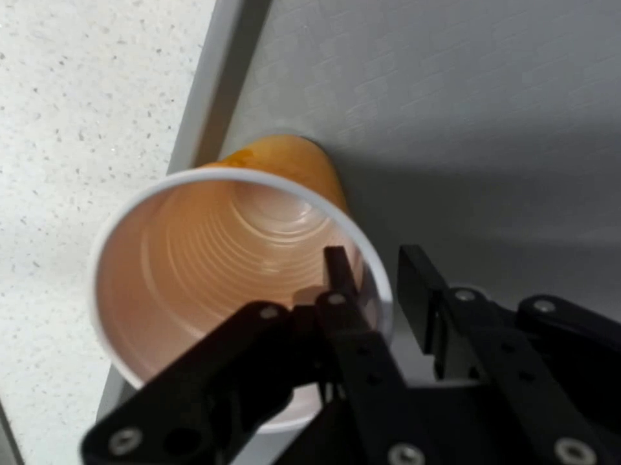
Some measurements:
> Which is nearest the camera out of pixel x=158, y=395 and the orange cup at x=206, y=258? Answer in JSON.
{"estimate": "pixel x=158, y=395"}
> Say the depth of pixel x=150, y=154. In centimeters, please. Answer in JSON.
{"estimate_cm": 24.7}
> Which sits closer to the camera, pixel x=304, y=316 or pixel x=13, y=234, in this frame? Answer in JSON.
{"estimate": "pixel x=304, y=316"}
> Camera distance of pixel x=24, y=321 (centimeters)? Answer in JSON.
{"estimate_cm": 29.9}
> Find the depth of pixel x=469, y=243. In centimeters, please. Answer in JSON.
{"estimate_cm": 25.6}
